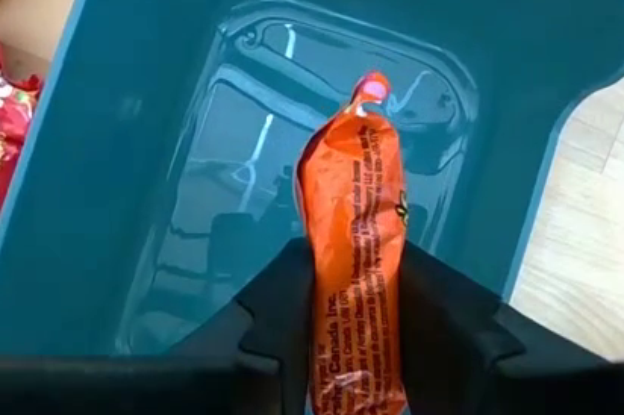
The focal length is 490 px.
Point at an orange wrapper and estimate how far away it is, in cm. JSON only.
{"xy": [352, 196], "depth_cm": 9.2}
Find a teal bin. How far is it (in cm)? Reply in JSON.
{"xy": [247, 2], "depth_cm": 19.6}
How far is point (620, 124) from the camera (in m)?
0.21
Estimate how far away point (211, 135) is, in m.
0.20
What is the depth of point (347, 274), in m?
0.09
